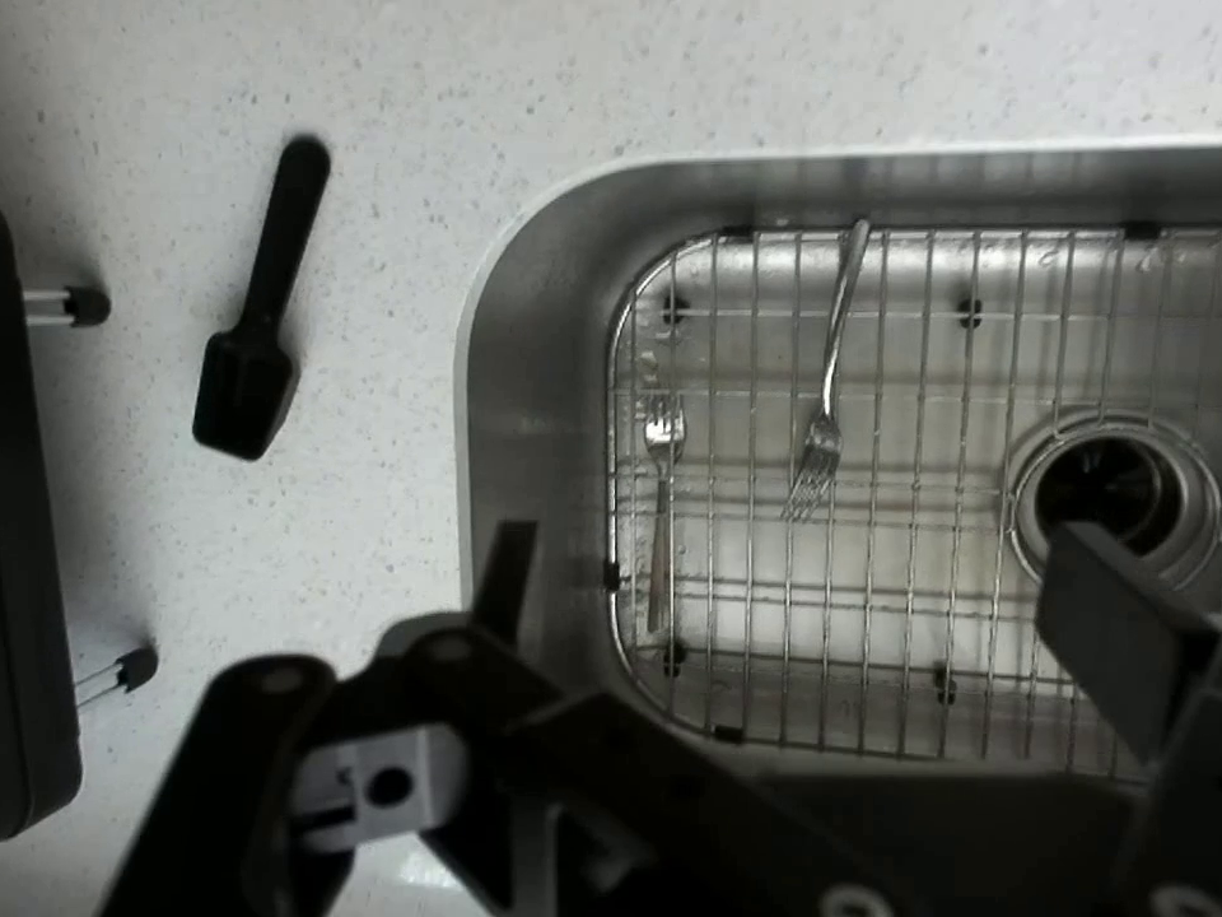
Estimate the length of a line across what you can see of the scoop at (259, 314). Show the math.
Actual size ~ 14.5 cm
Edge pixels: (235, 455), (289, 143)
Apparent size = sqrt((289 - 235)**2 + (455 - 143)**2) = 317 px
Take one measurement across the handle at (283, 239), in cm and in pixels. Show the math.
Actual size ~ 8.9 cm
Edge pixels: (258, 328), (312, 138)
Apparent size = sqrt((312 - 258)**2 + (328 - 138)**2) = 198 px
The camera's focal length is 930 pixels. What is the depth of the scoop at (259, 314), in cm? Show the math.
Depth = focal length * actual size / apparent size = 930 * 14.5 / 317 = 42.5 cm
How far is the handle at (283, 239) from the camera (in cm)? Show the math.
Depth = focal length * actual size / apparent size = 930 * 8.9 / 198 = 41.8 cm
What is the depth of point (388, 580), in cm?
46.2
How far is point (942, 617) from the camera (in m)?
0.628
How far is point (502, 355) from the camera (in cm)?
47.9
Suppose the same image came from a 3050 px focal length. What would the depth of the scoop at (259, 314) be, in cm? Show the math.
Depth = focal length * actual size / apparent size = 3050 * 14.5 / 317 = 139.5 cm
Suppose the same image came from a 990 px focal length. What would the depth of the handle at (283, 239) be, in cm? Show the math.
Depth = focal length * actual size / apparent size = 990 * 8.9 / 198 = 44.5 cm
